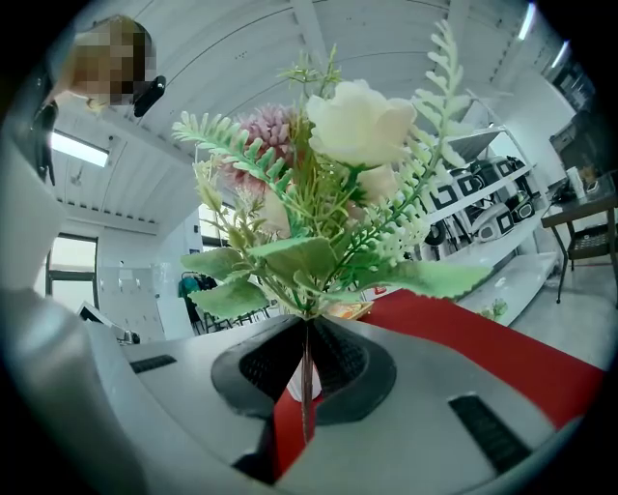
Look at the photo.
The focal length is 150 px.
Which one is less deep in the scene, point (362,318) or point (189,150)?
point (362,318)
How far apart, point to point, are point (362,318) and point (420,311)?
approximately 20.5 cm
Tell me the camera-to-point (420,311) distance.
approximately 33.7 cm
